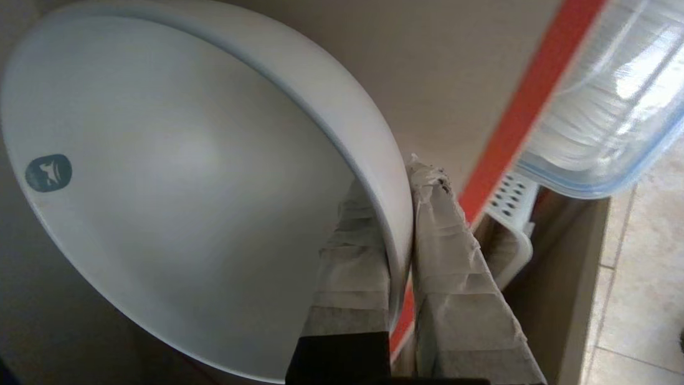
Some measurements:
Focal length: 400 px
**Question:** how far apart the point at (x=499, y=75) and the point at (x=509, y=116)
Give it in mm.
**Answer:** Around 13 mm.

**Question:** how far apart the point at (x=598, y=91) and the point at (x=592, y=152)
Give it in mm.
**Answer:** Around 47 mm.

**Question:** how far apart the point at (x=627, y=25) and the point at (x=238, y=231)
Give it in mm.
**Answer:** Around 277 mm.

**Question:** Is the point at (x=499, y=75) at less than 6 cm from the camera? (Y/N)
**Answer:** N

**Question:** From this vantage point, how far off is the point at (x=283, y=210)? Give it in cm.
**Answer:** I'd say 16.1 cm.

